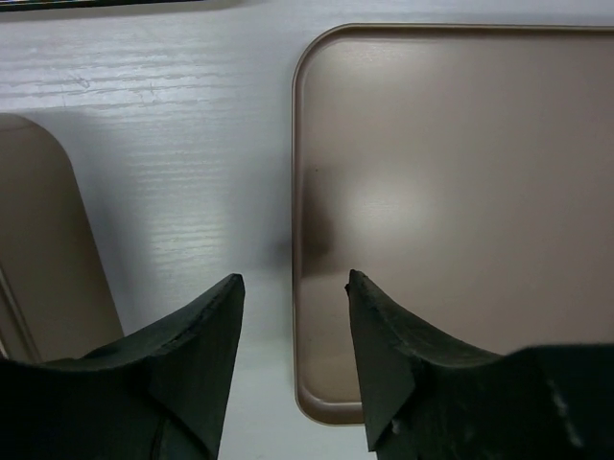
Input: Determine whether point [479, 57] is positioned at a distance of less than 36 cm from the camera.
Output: yes
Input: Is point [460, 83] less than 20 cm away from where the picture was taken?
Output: yes
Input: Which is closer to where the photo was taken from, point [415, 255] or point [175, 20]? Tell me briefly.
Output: I'd say point [175, 20].
